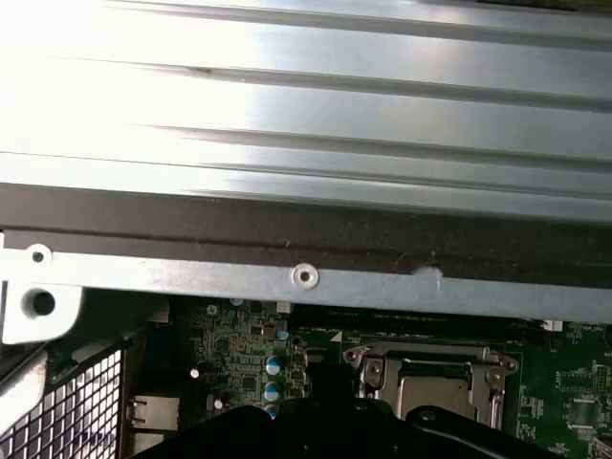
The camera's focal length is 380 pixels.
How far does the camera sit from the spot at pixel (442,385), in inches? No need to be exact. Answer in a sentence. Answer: From the look of it, the spot at pixel (442,385) is 8in from the camera.
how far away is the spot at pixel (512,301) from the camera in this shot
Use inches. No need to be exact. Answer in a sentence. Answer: Along the camera's viewing axis, the spot at pixel (512,301) is 3in out.
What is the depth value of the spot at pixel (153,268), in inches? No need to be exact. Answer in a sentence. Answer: The distance between the lens and the spot at pixel (153,268) is 3in.
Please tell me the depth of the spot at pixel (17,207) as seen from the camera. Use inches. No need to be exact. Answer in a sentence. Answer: The range from the camera to the spot at pixel (17,207) is 3in.
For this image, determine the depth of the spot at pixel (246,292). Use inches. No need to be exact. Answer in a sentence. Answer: From the viewpoint of this photo, the spot at pixel (246,292) is 3in away.
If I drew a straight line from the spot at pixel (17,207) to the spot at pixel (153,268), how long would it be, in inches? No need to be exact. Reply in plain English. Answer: Straight-line distance, the spot at pixel (17,207) to the spot at pixel (153,268): 1in.
